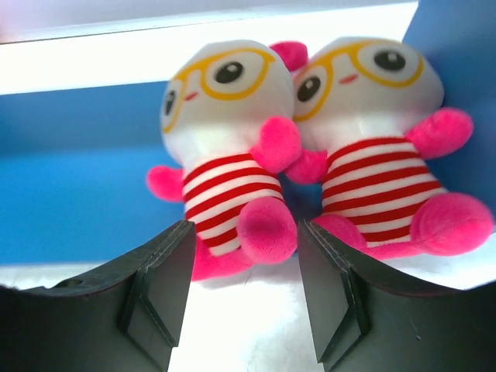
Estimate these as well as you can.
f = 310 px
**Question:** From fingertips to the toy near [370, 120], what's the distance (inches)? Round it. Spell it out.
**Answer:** five inches

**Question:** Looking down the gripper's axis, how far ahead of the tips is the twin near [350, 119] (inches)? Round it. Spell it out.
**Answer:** four inches

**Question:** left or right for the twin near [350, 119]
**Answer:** right

